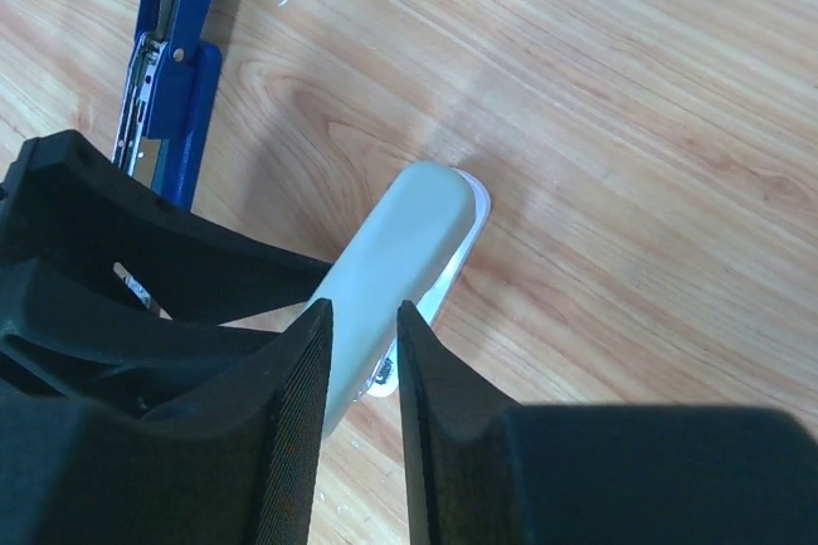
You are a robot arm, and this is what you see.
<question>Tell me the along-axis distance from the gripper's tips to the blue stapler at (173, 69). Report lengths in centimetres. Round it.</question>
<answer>14 centimetres</answer>
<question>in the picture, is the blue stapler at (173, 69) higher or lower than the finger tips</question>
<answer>Higher</answer>
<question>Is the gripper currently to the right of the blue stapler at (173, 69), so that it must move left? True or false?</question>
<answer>True</answer>
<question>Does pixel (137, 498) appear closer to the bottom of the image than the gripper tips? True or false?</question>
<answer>True</answer>
